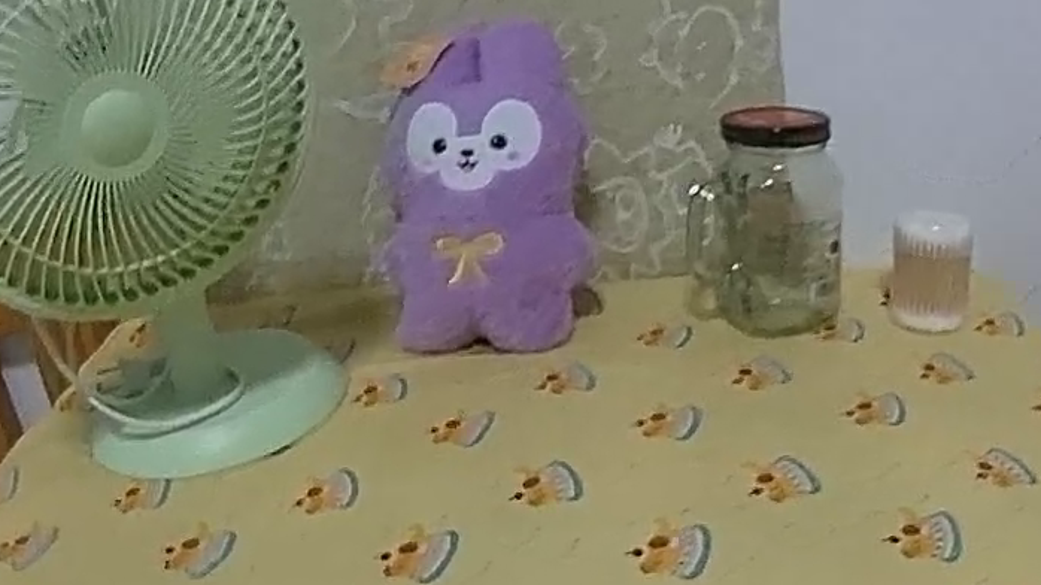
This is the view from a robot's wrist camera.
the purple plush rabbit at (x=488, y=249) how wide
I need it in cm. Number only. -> 12.4
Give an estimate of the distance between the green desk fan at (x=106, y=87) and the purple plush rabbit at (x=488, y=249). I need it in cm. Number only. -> 27.1
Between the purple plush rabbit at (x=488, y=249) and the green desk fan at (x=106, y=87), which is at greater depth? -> purple plush rabbit
